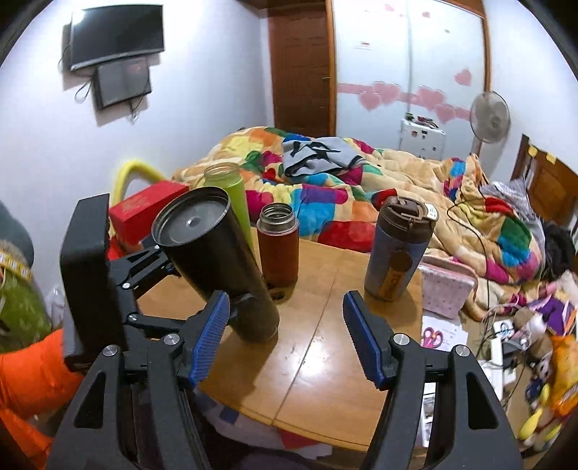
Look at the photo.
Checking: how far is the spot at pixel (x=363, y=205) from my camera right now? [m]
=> 0.623 m
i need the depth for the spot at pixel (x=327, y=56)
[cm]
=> 191.5 cm
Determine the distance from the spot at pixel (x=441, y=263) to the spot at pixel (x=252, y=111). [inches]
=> 102.5 in
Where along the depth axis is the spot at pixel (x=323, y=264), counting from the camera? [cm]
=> 39.9 cm
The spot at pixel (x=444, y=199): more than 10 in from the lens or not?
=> Yes
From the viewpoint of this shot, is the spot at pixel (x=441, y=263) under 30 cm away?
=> No
